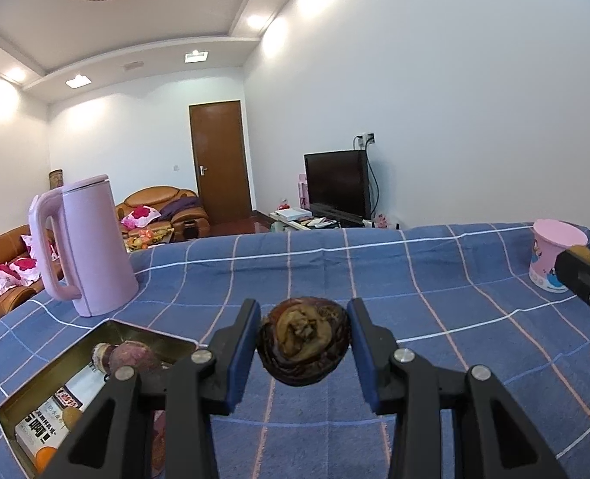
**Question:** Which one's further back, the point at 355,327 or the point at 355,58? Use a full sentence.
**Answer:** Of the point at 355,327 and the point at 355,58, the one with the larger depth is the point at 355,58.

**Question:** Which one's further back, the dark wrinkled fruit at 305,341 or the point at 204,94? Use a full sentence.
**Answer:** Of the dark wrinkled fruit at 305,341 and the point at 204,94, the one with the larger depth is the point at 204,94.

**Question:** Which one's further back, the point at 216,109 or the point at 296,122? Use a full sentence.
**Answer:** Of the point at 216,109 and the point at 296,122, the one with the larger depth is the point at 216,109.

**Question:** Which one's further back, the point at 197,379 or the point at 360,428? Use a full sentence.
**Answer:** Of the point at 197,379 and the point at 360,428, the one with the larger depth is the point at 360,428.

